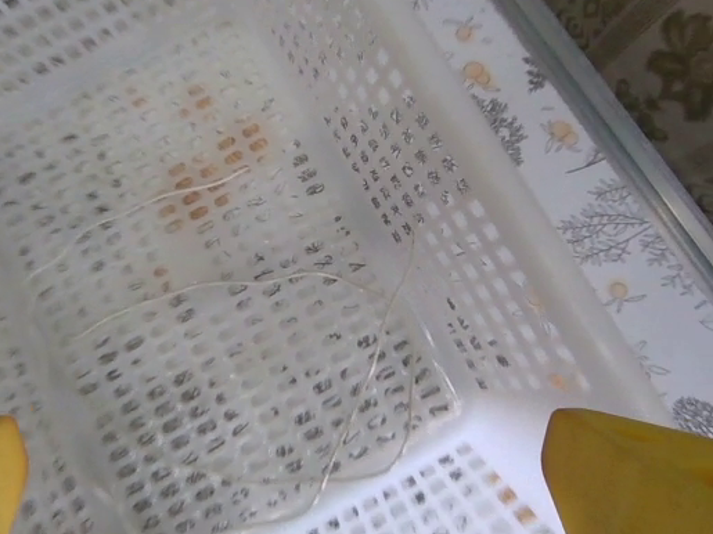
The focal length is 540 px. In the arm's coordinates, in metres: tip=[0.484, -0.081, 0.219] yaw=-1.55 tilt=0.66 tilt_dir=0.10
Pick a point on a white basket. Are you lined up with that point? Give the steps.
White basket: pixel (47, 61)
Going straight down, the gripper lands at: (306, 382)
Error right in the image: about -0.141 m
Error up in the image: about 0.180 m
Image right, in the arm's axes = (cos(yaw), sin(yaw)) = (cos(-1.55), sin(-1.55)) = (0.021, -1.000)
Image up, in the arm's axes = (-sin(yaw), cos(yaw)) = (1.000, 0.021)
Move = error right * image right + error up * image up = -0.141 * (0.021, -1.000) + 0.180 * (1.000, 0.021) = (0.177, 0.145) m
Target = tip + move = (0.484, -0.081) + (0.177, 0.145) = (0.661, 0.064) m
Length of the move = sqrt(0.177^2 + 0.145^2) = 0.229 m
Lined up (within 0.02 m)? 0.229 >= 0.02, so no
